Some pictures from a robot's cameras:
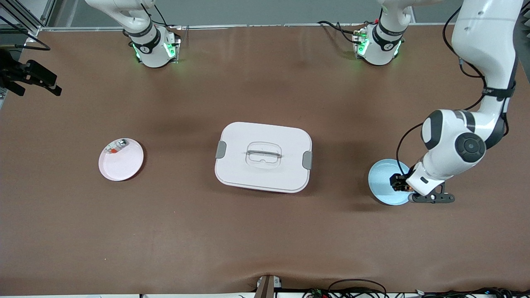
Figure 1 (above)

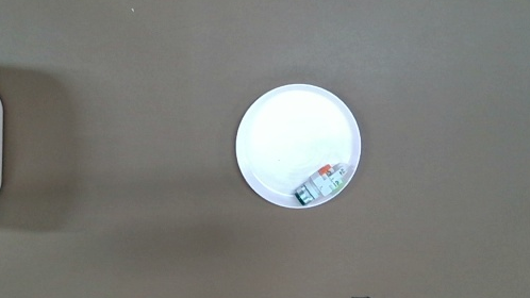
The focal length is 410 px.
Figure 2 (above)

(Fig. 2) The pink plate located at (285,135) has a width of 18.7 cm.
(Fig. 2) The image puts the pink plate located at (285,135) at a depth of 62.4 cm.
